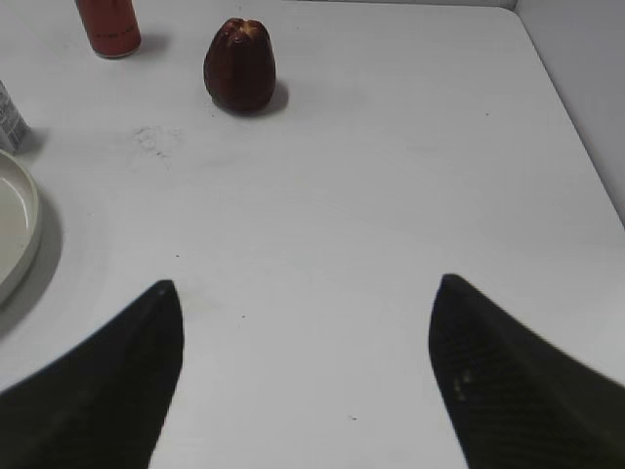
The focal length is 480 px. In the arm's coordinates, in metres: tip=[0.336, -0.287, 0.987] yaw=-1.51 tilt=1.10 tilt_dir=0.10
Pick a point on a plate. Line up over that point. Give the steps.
Plate: at (12, 230)
Spot straight below the gripper: below the picture
Offset right in the picture ≈ -0.236 m
Offset up in the picture ≈ 0.171 m
Picture right, in the arm's axes = (cos(yaw), sin(yaw)) = (cos(-1.51), sin(-1.51)) = (0.061, -0.998)
Picture up, in the arm's axes = (-sin(yaw), cos(yaw)) = (0.998, 0.061)
Move = offset right × picture right + offset up × picture up = -0.236 × (0.061, -0.998) + 0.171 × (0.998, 0.061) = (0.156, 0.246) m
Goal = tip + move = (0.336, -0.287) + (0.156, 0.246) = (0.492, -0.041) m
Length of the move = √(0.156² + 0.246²) = 0.291 m
Lined up to begin with (within 0.02 m)? 0.291 ≥ 0.02, so no
